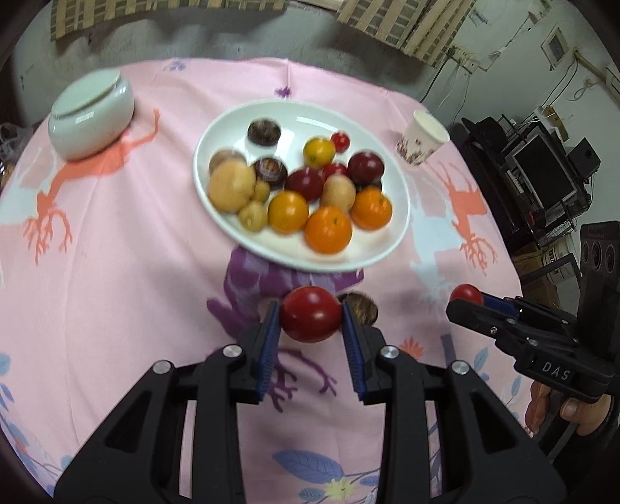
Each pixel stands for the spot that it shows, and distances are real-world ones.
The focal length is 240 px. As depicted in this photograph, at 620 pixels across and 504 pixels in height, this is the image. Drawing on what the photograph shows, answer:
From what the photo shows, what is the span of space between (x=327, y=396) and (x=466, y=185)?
1.477ft

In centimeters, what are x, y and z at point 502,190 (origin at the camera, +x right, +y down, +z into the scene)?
(95.5, -28.3, 87.5)

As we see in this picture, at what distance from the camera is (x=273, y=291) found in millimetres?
209

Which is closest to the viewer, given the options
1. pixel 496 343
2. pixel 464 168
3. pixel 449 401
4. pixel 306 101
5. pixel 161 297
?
pixel 449 401

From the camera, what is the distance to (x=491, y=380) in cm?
23.7

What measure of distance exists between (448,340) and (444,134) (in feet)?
1.022

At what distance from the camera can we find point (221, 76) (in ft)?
1.034

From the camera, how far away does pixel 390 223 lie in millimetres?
268

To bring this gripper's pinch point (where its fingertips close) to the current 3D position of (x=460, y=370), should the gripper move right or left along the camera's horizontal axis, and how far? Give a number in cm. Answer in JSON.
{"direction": "right", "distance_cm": 5.1}

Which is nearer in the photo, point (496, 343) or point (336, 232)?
point (496, 343)

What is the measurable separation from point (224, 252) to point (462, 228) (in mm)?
353

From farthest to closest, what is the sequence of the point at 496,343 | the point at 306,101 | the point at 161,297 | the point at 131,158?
the point at 306,101 > the point at 131,158 > the point at 161,297 > the point at 496,343

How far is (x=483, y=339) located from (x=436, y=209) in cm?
21.5

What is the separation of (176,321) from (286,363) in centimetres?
9.9

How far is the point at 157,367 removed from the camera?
63 millimetres

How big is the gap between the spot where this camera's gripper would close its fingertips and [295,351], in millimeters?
82

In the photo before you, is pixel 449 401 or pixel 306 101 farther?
pixel 306 101

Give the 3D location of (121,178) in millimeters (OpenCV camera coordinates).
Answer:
(-209, -76, 195)

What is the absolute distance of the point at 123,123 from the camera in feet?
0.680

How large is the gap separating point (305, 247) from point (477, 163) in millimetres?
1205

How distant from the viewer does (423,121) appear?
1.025 feet

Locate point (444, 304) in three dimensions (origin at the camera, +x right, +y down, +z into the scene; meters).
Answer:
(0.172, 0.074, 0.264)

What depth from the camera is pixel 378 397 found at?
6.5 cm

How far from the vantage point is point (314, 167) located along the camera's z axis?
0.266 m

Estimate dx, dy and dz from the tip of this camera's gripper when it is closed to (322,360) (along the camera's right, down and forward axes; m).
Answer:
(0.012, 0.065, 0.064)

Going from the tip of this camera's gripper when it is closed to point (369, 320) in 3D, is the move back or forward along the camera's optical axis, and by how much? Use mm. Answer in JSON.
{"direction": "forward", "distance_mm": 74}

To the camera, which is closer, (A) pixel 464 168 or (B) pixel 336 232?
(B) pixel 336 232
